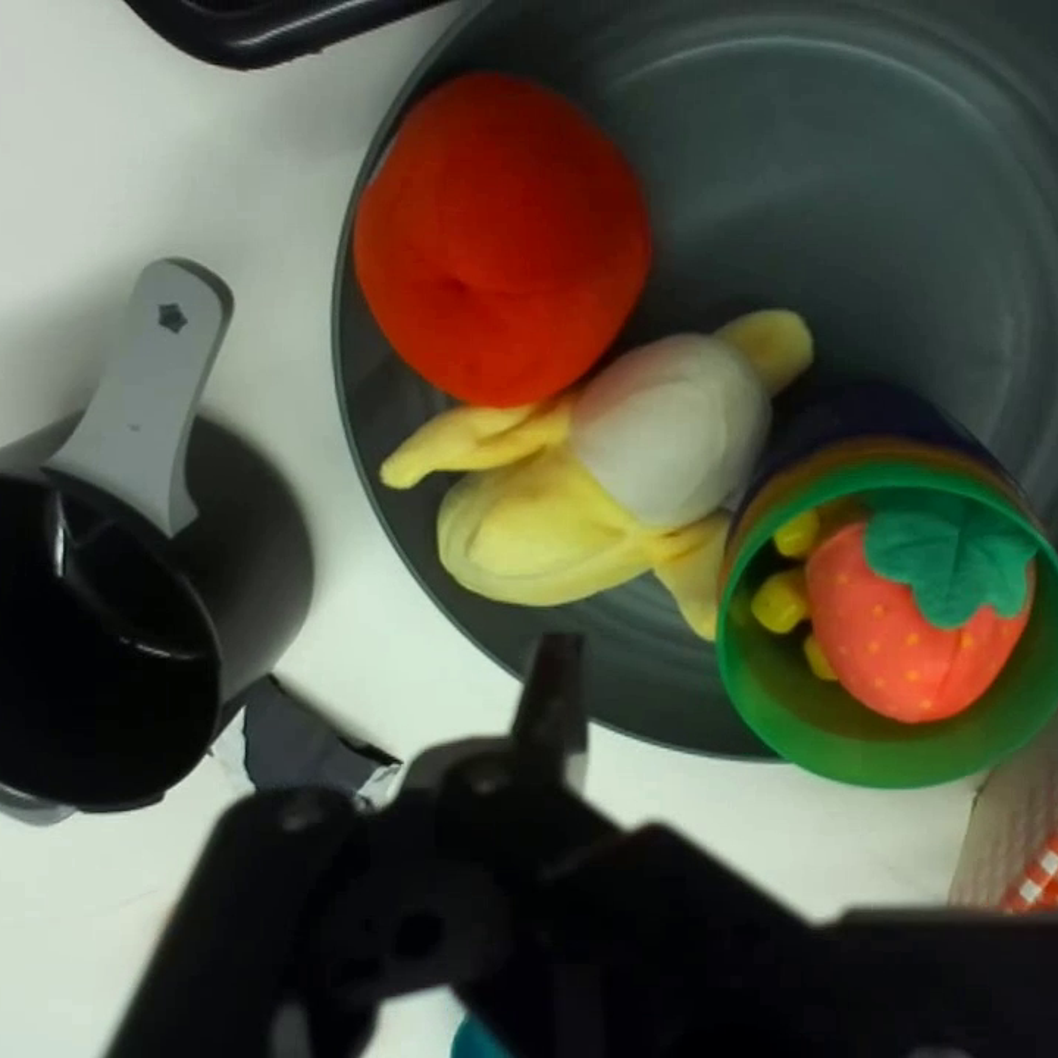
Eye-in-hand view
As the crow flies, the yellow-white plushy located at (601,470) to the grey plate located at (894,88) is 5 inches.
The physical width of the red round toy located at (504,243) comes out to 3 inches.
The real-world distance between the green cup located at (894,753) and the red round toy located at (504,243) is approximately 6 inches.
